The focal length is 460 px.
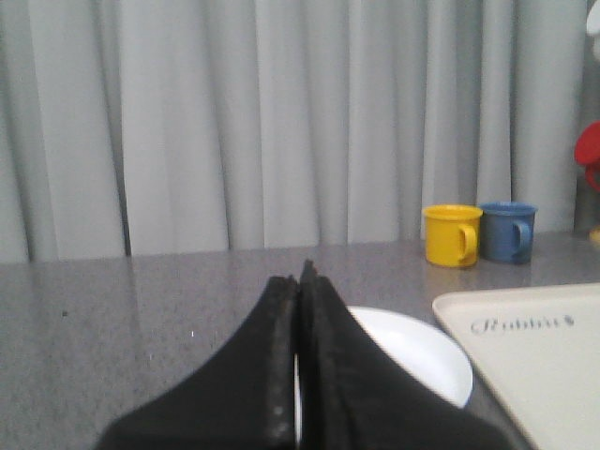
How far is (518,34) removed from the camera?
733mm

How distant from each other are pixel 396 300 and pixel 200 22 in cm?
48.5

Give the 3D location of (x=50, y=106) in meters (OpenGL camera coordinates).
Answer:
(-0.371, 0.145, -0.686)

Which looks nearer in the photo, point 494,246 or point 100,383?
point 100,383

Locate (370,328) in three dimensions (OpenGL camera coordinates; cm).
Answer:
(6.6, -11.7, -43.3)

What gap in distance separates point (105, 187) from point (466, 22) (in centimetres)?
61.3

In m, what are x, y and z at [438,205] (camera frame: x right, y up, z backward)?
(0.204, -0.002, -0.683)

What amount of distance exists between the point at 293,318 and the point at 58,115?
2.314ft

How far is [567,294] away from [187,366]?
389 mm

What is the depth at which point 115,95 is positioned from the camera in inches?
27.83

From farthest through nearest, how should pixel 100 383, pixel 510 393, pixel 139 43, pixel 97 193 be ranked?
pixel 97 193 → pixel 139 43 → pixel 100 383 → pixel 510 393

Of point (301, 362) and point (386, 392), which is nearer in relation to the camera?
point (386, 392)

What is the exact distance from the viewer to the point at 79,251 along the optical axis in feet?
2.40

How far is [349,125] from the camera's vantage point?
0.72m

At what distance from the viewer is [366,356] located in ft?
0.26

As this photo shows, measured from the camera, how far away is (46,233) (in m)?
0.74

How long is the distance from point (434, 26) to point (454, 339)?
19.11 inches

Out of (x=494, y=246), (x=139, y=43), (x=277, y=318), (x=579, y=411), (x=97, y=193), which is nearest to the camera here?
(x=277, y=318)

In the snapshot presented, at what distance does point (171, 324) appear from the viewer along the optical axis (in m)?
0.48

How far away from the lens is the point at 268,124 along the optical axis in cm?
70.8

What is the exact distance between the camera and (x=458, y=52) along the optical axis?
0.71 metres

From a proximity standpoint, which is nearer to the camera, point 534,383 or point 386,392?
point 386,392

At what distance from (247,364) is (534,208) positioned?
2.096 ft
